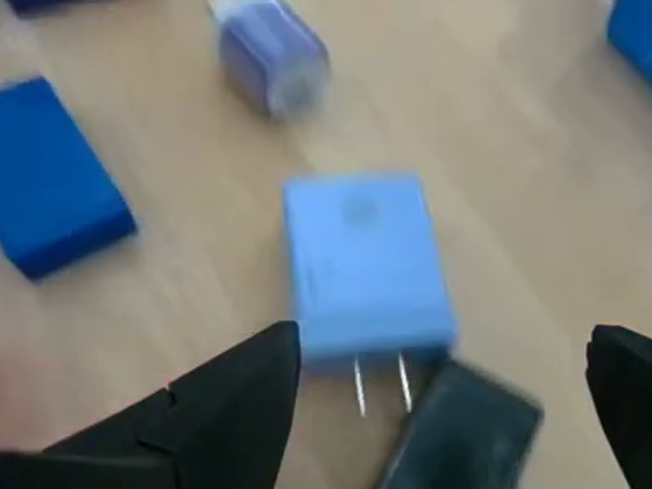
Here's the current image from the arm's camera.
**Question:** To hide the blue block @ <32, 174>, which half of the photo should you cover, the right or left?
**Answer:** left

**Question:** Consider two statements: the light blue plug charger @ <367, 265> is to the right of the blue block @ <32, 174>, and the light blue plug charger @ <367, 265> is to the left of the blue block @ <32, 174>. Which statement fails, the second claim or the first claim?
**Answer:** the second claim

